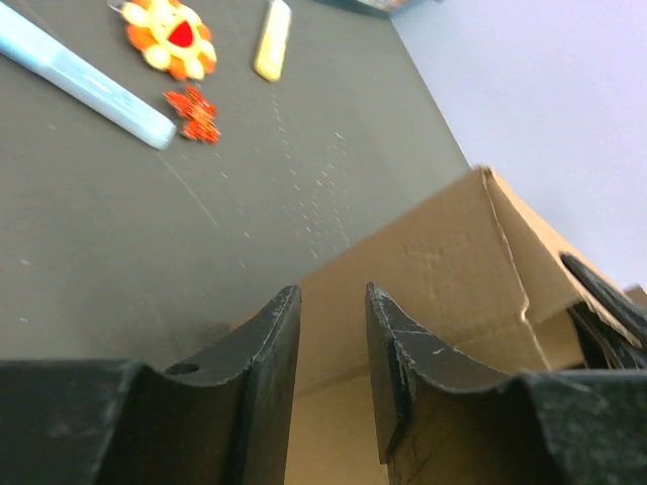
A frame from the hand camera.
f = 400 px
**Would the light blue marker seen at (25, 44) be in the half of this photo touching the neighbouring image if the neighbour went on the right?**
No

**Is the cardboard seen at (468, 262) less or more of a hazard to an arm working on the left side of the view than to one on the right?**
Less

